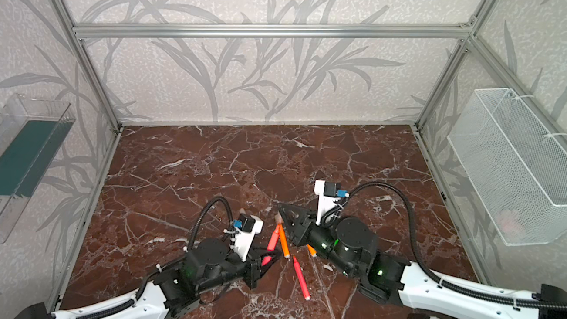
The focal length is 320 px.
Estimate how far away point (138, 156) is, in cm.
114.4
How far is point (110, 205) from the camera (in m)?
1.02
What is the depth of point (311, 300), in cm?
82.9
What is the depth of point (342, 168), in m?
1.11
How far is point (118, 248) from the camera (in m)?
0.92
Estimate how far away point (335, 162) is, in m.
1.13
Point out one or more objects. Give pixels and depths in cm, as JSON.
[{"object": "yellow-orange highlighter pen", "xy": [285, 249], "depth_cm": 90.7}, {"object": "aluminium cage frame", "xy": [113, 118], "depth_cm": 122.6}]
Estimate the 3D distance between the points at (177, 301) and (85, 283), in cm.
42.9
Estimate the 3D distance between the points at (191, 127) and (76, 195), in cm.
45.6
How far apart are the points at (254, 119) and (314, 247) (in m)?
0.71
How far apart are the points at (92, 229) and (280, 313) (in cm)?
60.0
